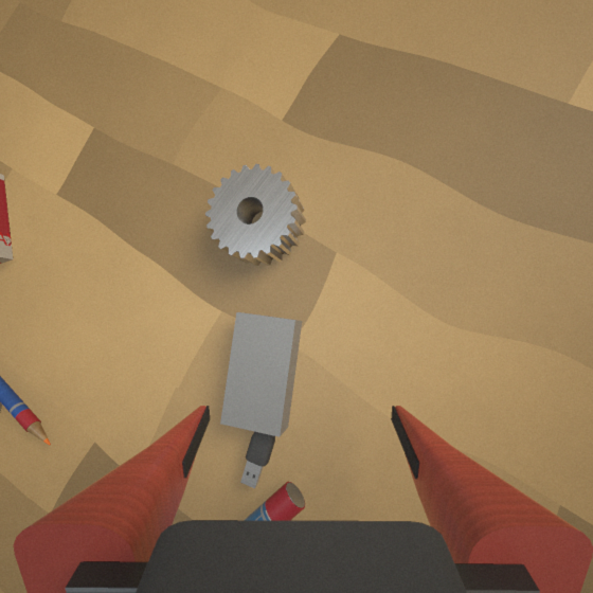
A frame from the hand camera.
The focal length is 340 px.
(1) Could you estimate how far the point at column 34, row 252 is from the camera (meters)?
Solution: 0.226 m
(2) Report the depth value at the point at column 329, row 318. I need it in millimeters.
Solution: 178 mm
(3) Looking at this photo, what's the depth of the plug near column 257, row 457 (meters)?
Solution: 0.169 m
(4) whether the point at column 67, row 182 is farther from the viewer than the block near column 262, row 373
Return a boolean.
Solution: true
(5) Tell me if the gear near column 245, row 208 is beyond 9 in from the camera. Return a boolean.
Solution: false
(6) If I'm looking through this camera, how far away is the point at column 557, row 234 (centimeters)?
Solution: 15.7 cm
